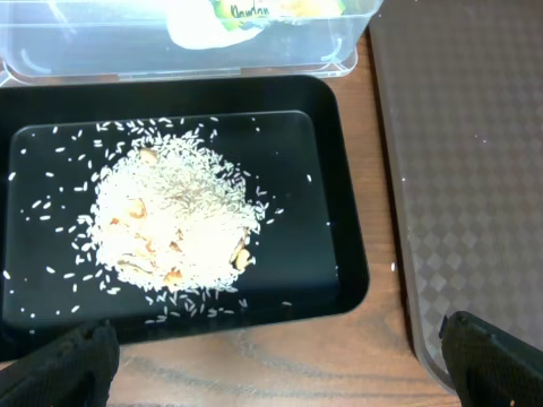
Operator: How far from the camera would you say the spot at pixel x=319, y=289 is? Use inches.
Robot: 11.5
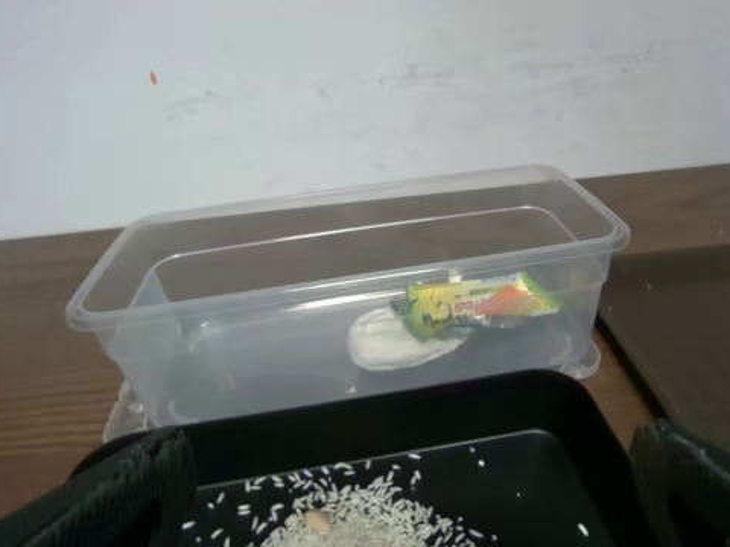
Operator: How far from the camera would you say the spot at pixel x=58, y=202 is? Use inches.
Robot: 24.0
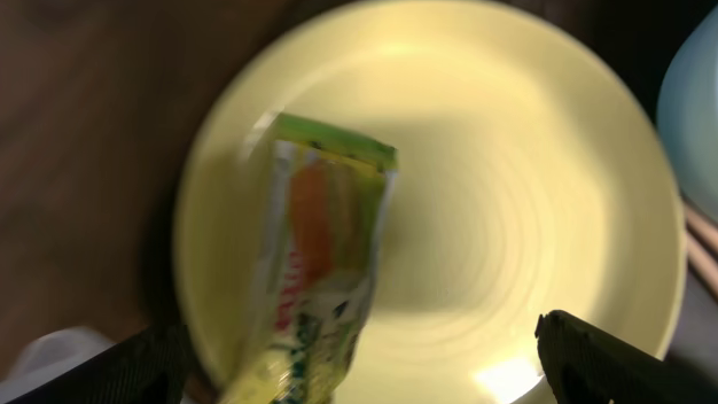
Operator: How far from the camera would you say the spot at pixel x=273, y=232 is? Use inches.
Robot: 5.9
